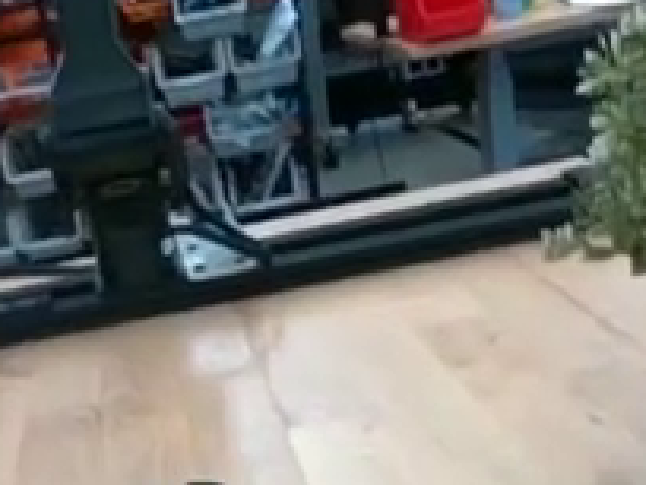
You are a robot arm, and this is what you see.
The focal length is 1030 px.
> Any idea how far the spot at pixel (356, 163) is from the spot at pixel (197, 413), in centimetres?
311.3cm.
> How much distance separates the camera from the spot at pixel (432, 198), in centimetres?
80.7cm.
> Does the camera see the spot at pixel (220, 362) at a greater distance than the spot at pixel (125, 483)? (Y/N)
Y.
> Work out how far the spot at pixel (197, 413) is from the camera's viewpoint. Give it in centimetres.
54.3cm.
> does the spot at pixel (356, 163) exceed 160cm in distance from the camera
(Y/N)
Y.
